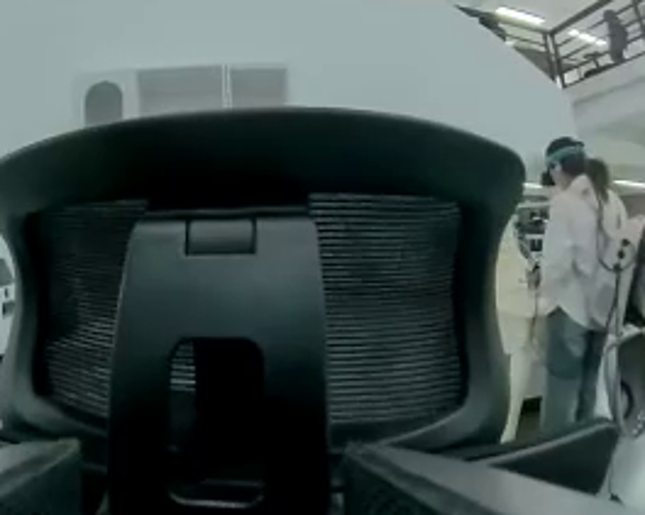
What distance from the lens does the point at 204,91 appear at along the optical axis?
5.227 ft

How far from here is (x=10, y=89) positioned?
1353 millimetres

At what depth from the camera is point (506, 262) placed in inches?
83.69

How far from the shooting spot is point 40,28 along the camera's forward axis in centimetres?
136.4

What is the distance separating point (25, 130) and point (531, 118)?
9.659 feet

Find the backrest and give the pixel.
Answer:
[243,311]

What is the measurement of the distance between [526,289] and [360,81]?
1441 millimetres

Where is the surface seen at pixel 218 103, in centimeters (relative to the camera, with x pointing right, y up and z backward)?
(-46.7, 74.9, -164.7)

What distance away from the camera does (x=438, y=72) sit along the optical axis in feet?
6.595

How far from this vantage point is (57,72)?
140.3 cm

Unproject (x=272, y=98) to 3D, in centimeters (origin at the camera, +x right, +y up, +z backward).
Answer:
(-20.8, 74.9, -165.9)

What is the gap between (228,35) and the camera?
1.595 metres

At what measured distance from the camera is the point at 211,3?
1567mm

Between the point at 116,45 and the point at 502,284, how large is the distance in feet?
7.892
